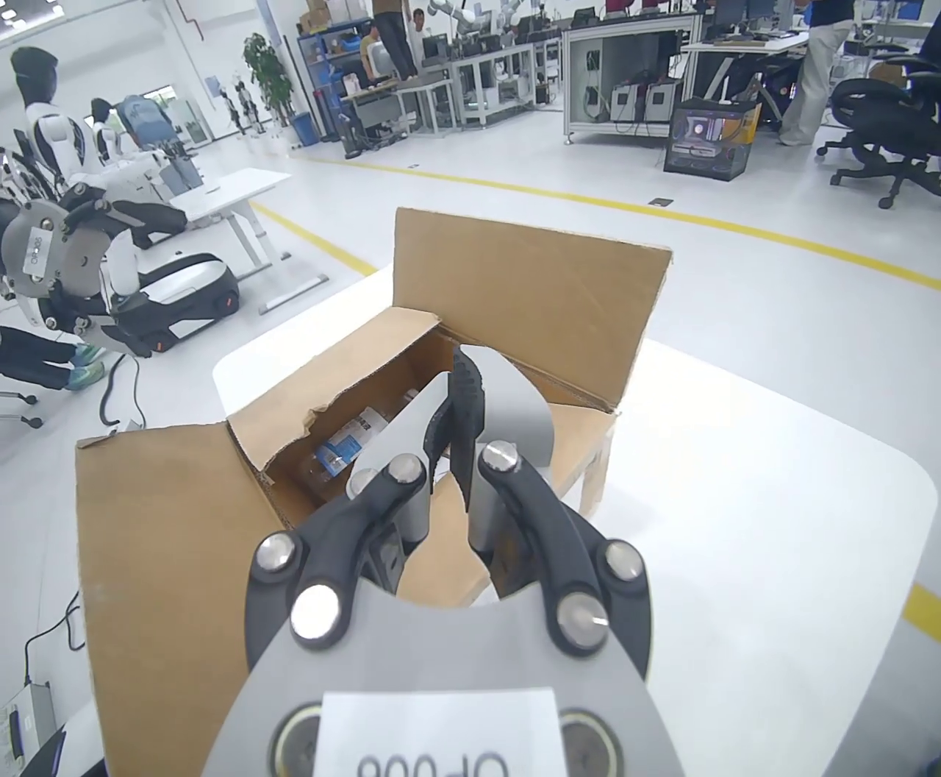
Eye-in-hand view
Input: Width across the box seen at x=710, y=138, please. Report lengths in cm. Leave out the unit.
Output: 50.4
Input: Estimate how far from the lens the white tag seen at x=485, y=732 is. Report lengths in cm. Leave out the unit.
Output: 4.9
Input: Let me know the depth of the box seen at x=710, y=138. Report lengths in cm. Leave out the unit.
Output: 209.9
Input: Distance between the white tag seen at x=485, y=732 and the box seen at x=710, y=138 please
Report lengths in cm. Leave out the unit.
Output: 307.7
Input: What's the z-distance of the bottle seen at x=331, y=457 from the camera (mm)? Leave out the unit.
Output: 426
